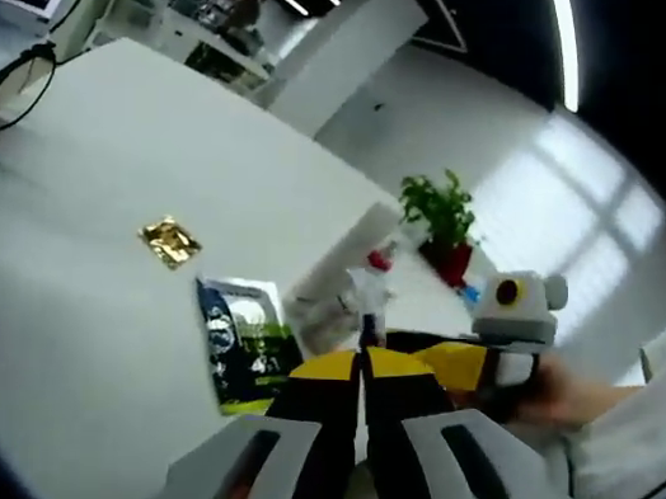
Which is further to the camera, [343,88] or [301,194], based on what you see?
[343,88]

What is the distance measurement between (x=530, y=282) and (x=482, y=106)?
3.111 m

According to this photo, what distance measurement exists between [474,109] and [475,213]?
1.252 m

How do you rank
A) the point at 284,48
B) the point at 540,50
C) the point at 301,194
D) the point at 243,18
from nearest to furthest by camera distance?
the point at 301,194, the point at 540,50, the point at 243,18, the point at 284,48

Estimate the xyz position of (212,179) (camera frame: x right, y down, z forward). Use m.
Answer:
(-0.216, -0.120, 0.435)

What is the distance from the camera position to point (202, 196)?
1.265 ft

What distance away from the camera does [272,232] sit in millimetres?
461

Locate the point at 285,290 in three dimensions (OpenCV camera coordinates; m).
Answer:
(-0.069, 0.059, 0.381)

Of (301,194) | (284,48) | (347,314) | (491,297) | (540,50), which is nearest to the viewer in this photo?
(491,297)

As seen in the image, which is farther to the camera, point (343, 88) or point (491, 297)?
point (343, 88)

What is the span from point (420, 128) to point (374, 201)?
7.081ft

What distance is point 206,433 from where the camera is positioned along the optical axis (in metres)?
0.168

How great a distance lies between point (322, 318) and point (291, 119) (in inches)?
116.92

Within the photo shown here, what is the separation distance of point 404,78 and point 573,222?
2851 millimetres

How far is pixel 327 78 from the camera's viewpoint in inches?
100.01

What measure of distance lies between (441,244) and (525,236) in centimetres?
150.3

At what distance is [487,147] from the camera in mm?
2305

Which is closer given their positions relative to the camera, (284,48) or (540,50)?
(540,50)

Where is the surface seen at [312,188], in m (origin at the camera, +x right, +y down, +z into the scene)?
(-0.061, -0.174, 0.759)

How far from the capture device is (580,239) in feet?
5.312

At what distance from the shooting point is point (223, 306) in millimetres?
276

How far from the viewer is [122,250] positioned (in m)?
0.221

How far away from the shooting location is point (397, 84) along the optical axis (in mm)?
3146
